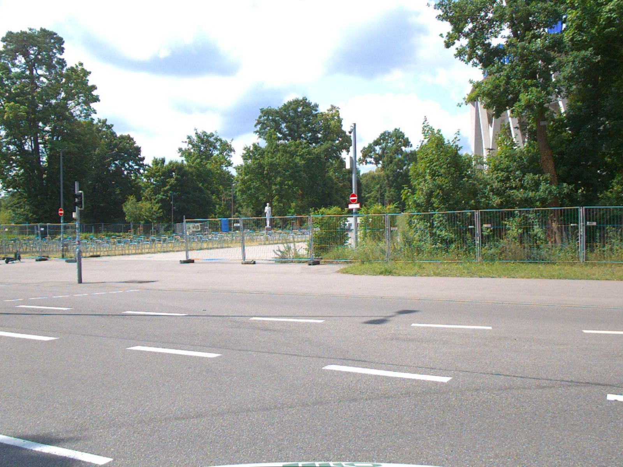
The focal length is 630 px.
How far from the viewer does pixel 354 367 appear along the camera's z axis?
7.22m

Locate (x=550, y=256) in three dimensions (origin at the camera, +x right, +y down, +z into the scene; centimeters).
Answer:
(845, 77, 2241)

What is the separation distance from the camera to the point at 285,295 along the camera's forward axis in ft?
54.3

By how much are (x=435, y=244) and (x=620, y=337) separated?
1532 centimetres

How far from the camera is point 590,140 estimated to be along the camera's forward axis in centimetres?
2463

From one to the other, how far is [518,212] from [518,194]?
1782 millimetres

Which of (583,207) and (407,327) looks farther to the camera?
(583,207)

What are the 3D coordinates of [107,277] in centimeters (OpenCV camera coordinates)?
(-783, 161, 2395)

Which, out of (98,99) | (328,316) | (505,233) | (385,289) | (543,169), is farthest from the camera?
(98,99)

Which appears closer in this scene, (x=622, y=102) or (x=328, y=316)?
(x=328, y=316)

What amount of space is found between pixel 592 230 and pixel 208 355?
22.3 metres

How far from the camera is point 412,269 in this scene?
2227 centimetres

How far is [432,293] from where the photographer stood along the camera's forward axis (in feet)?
53.6

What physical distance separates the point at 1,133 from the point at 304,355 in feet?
206

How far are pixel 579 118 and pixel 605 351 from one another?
19.6 m

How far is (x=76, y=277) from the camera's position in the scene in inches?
961

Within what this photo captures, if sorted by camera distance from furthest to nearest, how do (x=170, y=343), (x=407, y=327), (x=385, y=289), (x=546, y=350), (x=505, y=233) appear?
(x=505, y=233) → (x=385, y=289) → (x=407, y=327) → (x=170, y=343) → (x=546, y=350)

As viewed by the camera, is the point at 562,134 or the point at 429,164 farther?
the point at 429,164

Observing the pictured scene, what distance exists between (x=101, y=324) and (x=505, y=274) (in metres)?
13.2

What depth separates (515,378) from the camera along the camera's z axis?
666cm

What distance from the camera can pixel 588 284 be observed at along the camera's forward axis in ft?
56.1

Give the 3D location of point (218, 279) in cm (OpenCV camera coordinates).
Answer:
(-322, 152, 2179)

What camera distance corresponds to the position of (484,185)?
25.3 metres
